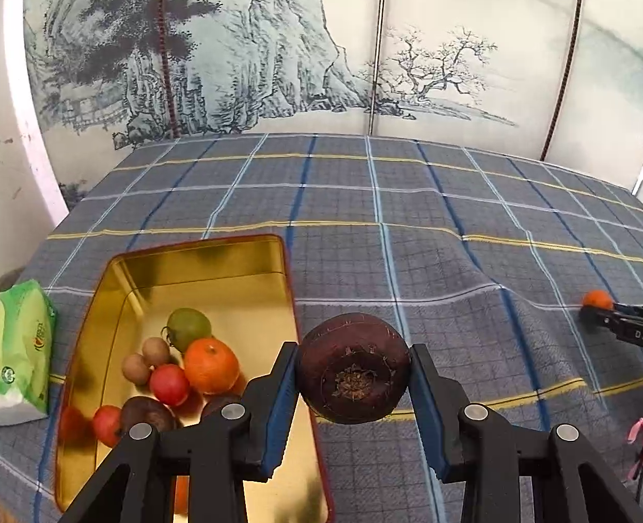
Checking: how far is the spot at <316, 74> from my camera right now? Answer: About 636 mm.
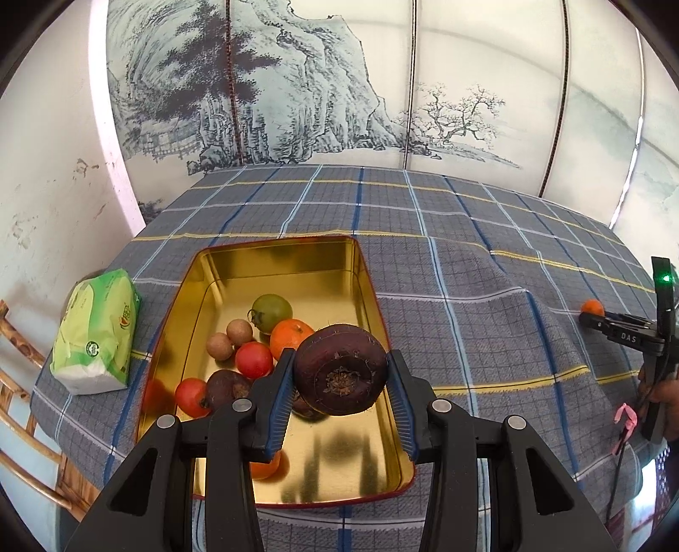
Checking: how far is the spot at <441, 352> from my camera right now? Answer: About 224 mm.
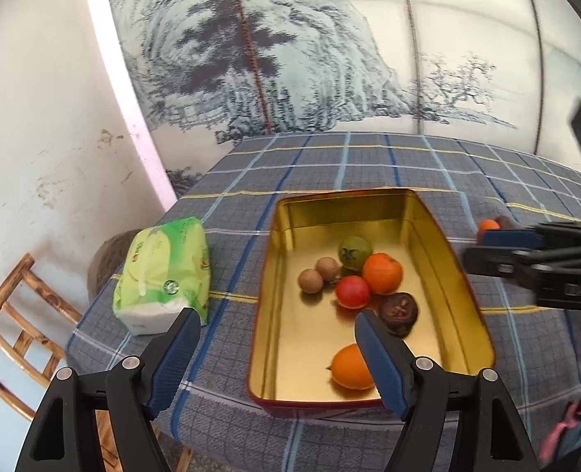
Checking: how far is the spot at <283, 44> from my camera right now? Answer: About 589 mm.
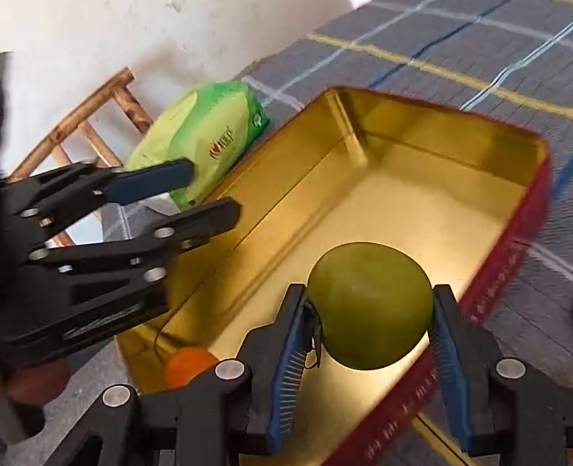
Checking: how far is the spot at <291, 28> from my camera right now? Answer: About 991 mm.
